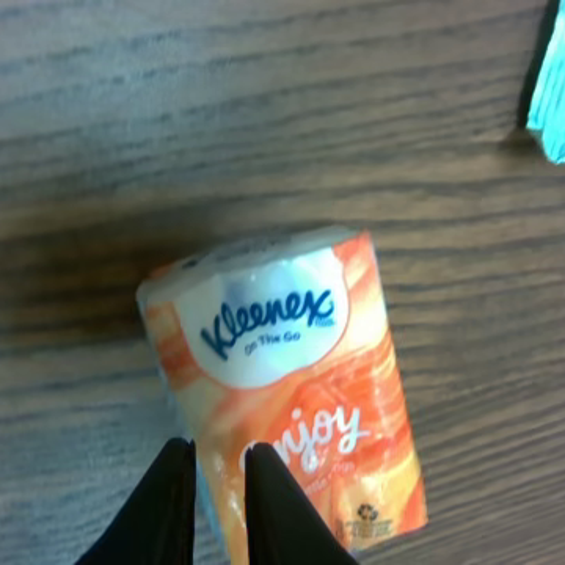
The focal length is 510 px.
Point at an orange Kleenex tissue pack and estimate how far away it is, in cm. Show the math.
Location: (264, 311)
Edge pixels: (182, 421), (398, 374)
Apparent size = √((398 − 182)² + (421 − 374)²) = 221 px
Real size ≈ 4.9 cm
Distance from the camera = focal length × real size ÷ apparent size = 510 × 4.9 ÷ 221 = 11.3 cm
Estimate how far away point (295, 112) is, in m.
0.125
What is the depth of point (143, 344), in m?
0.127
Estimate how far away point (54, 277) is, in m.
0.120
